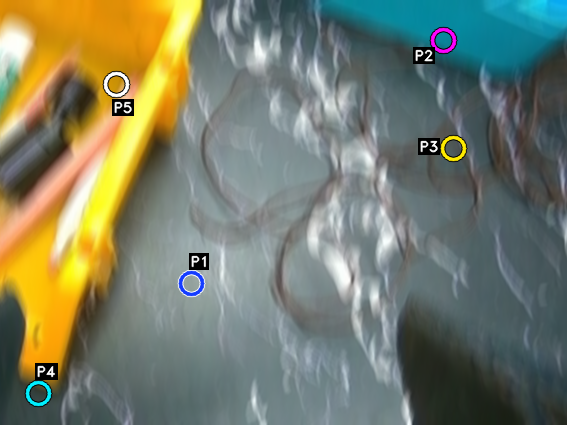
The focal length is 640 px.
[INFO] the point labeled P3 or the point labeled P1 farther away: point labeled P3
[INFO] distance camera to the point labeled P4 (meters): 0.298
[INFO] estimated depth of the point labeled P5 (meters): 0.344
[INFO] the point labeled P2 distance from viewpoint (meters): 0.380
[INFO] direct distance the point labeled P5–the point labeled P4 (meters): 0.168
